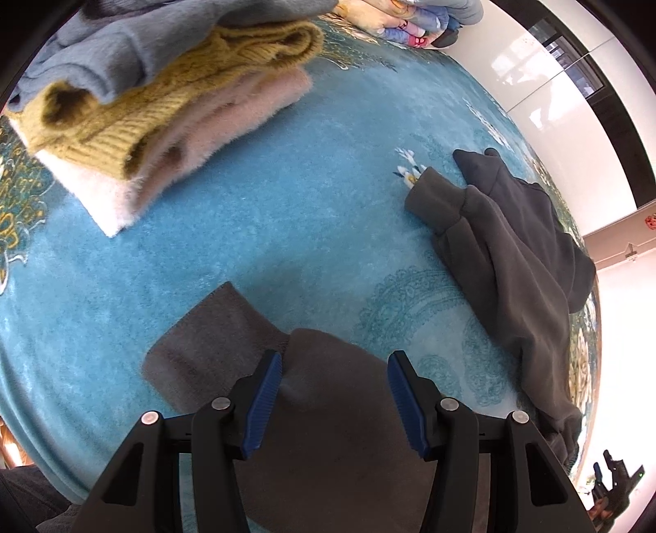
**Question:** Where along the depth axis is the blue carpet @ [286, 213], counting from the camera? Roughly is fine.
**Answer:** roughly 0.20 meters

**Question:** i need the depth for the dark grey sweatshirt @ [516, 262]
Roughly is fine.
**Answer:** roughly 0.22 meters

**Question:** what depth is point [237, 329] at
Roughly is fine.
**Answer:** roughly 0.15 meters

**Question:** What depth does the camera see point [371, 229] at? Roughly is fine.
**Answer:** roughly 0.23 meters

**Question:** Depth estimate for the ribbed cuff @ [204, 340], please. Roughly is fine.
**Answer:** roughly 0.14 meters

